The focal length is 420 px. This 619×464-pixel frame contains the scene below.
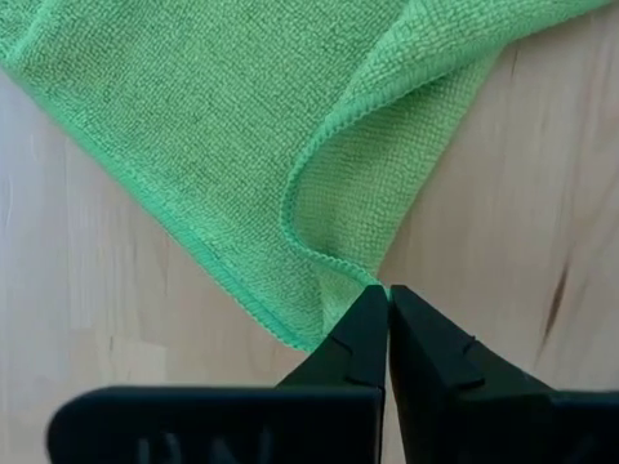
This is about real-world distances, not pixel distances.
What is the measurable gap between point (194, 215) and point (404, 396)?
0.098 meters

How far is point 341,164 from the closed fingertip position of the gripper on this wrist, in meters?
0.047

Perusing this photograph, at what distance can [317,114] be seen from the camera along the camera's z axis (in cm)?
13.4

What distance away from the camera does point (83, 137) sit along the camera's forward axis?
0.157 m

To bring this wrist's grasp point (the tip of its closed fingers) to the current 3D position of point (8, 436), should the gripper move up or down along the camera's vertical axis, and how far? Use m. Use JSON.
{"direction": "down", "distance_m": 0.080}

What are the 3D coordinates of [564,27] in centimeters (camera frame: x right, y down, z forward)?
(7.8, -6.2, 12.0)

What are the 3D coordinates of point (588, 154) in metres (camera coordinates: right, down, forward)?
(0.088, -0.025, 0.123)

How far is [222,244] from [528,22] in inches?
4.55

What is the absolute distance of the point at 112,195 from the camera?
0.177 m

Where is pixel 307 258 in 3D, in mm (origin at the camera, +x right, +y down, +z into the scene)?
(0, 8, 133)

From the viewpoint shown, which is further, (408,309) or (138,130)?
(138,130)

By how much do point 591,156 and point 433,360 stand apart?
100 millimetres

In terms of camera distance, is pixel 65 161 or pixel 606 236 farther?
pixel 65 161

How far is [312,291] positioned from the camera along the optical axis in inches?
5.52

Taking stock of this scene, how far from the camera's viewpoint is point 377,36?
0.129 meters

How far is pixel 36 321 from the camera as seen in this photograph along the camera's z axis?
200mm

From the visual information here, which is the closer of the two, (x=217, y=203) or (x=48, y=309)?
(x=217, y=203)

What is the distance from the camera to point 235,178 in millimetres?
145

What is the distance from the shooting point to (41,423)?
209mm

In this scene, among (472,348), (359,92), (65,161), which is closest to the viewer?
(472,348)

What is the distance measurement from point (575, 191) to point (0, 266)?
23.8 centimetres

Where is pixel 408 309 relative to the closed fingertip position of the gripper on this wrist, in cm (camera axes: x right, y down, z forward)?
(0.0, -0.4, -2.2)

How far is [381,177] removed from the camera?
0.126 m

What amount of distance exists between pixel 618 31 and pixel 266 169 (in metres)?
0.116

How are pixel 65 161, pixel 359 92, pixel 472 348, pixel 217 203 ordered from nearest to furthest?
1. pixel 472 348
2. pixel 359 92
3. pixel 217 203
4. pixel 65 161

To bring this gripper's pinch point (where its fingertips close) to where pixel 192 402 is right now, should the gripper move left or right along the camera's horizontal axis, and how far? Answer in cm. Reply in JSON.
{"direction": "left", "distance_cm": 3.0}
